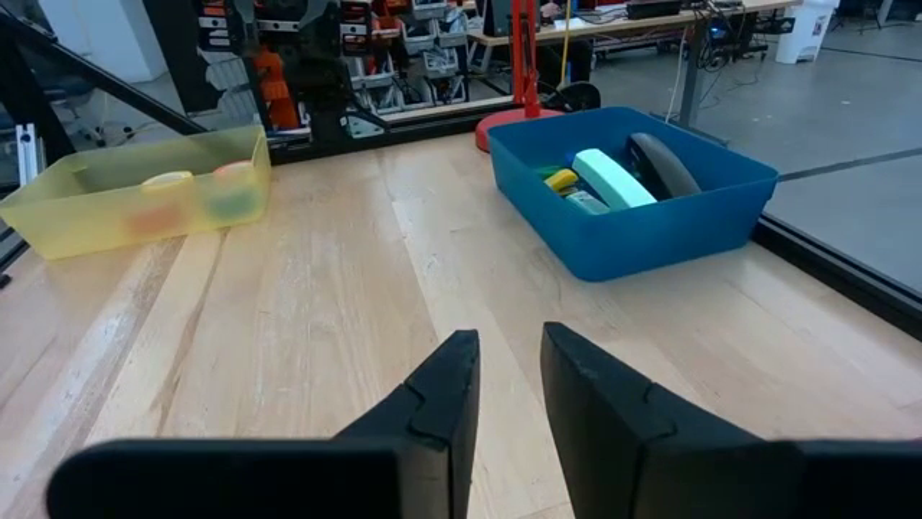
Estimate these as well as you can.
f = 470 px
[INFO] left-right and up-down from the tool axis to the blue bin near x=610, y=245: 10.5 centimeters to the right / 6.2 centimeters down.
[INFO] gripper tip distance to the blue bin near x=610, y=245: 27.9 centimeters.
